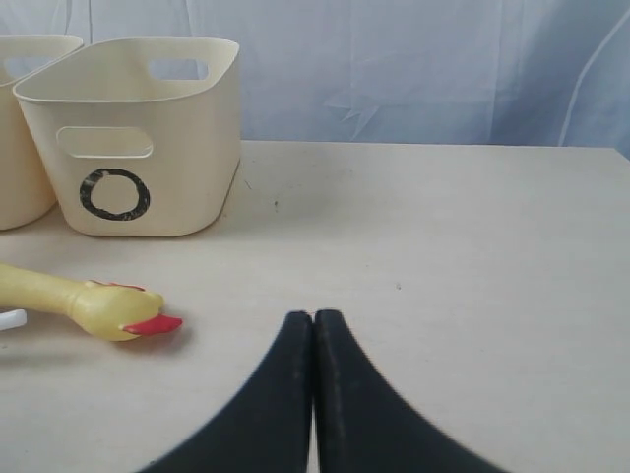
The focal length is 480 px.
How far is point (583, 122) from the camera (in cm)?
80.3
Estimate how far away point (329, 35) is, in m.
0.731
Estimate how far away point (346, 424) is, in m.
0.070
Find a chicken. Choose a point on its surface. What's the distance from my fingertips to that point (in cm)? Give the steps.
Where the fingertips would meet: at (311, 344), depth ≈ 12.0 cm
Chicken: at (114, 312), depth ≈ 34.9 cm
Ahead = object depth − fingertip depth = 34.9 − 12.0 = 22.9 cm
Right of the fingertips ≈ -14.1 cm
Down from the fingertips ≈ 3.8 cm
Distance = √(ahead² + right² + down²) = √(22.9² + (-14.1)² + 3.8²) = 27.2 cm
